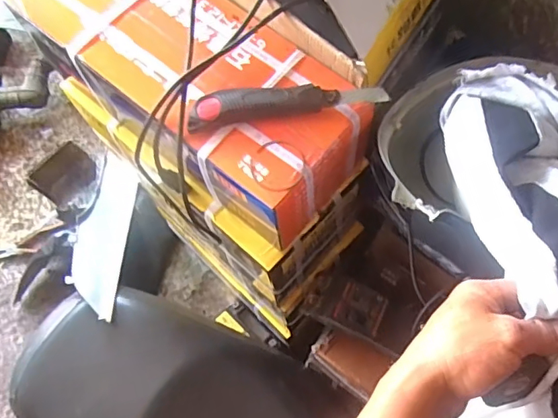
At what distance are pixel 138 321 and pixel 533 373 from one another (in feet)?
2.178

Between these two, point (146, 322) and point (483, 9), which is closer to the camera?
point (483, 9)

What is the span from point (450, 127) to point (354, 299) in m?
0.295

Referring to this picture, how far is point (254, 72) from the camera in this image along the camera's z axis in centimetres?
56.8

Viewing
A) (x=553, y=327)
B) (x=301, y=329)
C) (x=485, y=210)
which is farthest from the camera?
(x=301, y=329)

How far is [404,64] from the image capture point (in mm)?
628

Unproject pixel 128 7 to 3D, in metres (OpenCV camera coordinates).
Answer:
(-0.166, -0.224, 0.610)

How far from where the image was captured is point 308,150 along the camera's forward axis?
1.728 ft

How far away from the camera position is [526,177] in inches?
17.28

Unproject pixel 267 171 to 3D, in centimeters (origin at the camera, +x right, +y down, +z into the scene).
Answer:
(-1.0, -3.6, 51.9)

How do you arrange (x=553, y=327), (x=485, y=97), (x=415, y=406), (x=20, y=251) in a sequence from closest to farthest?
1. (x=415, y=406)
2. (x=553, y=327)
3. (x=485, y=97)
4. (x=20, y=251)

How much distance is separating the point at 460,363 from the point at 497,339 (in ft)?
0.092

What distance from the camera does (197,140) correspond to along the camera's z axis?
541 millimetres

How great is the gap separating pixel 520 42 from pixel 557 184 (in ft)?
1.054

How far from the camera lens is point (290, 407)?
2.764ft

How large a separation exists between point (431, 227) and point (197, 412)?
0.516m

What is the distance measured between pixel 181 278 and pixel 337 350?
1.826 feet

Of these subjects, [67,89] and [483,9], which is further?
[67,89]

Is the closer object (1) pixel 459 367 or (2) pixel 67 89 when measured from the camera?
(1) pixel 459 367

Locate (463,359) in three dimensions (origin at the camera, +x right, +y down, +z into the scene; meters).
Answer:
(0.116, 0.094, 0.315)

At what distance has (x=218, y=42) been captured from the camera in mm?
584

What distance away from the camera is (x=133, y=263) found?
3.893ft

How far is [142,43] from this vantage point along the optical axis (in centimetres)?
59.3
